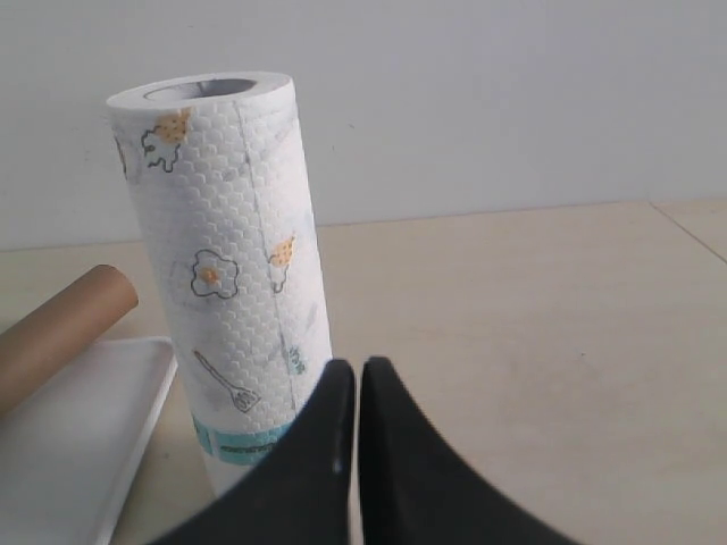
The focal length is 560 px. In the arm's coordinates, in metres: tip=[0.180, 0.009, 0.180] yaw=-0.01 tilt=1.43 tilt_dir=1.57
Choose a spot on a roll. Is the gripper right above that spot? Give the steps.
Roll: pixel (222, 261)
Going straight down, the gripper lands: below the image
Gap right in the image ≈ -0.062 m
Gap up in the image ≈ 0.121 m
Image right, in the arm's axes = (cos(yaw), sin(yaw)) = (cos(-0.01), sin(-0.01)) = (1.000, -0.010)
Image up, in the arm's axes = (-sin(yaw), cos(yaw)) = (0.010, 1.000)
Move = gap right × image right + gap up × image up = -0.062 × (1.000, -0.010) + 0.121 × (0.010, 1.000) = (-0.061, 0.122) m
Target = tip + move = (0.180, 0.009) + (-0.061, 0.122) = (0.119, 0.131) m
Distance to move = √((-0.061)² + 0.122²) = 0.136 m
Lined up (within 0.02 m)? 0.136 ≥ 0.02, so no
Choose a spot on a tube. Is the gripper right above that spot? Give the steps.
Tube: pixel (57, 329)
Going straight down, the gripper lands: below the image
Gap right in the image ≈ -0.256 m
Gap up in the image ≈ 0.278 m
Image right, in the arm's axes = (cos(yaw), sin(yaw)) = (cos(-0.01), sin(-0.01)) = (1.000, -0.010)
Image up, in the arm's axes = (-sin(yaw), cos(yaw)) = (0.010, 1.000)
Move = gap right × image right + gap up × image up = -0.256 × (1.000, -0.010) + 0.278 × (0.010, 1.000) = (-0.253, 0.281) m
Target = tip + move = (0.180, 0.009) + (-0.253, 0.281) = (-0.073, 0.290) m
Distance to move = √((-0.253)² + 0.281²) = 0.378 m
Lined up (within 0.02 m)? 0.378 ≥ 0.02, so no
